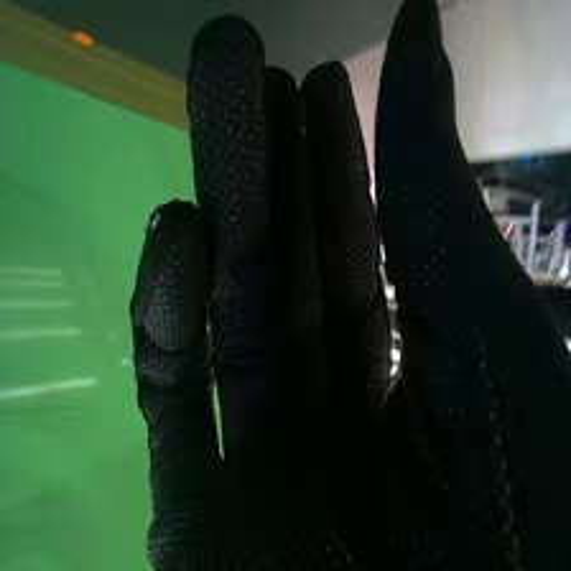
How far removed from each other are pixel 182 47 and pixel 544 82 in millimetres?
275

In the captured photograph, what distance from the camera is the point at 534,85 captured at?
214 mm

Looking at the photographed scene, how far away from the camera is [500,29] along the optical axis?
174 millimetres

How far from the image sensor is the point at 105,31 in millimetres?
225

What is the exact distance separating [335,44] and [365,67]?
32mm

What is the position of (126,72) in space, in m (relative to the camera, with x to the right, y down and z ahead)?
(-0.154, -0.113, 0.271)

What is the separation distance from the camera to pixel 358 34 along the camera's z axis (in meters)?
0.194

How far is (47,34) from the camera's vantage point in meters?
0.239

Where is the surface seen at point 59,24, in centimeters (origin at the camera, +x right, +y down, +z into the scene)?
(-17.9, -11.5, 22.4)

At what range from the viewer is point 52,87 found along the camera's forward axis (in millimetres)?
331

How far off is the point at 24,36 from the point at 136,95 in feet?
0.294

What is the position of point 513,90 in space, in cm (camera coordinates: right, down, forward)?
(17.6, -8.5, 22.2)

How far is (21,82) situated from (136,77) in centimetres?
15.3

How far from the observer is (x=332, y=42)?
202 mm

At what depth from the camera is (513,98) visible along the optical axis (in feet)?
0.757

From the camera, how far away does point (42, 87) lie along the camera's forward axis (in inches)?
12.89
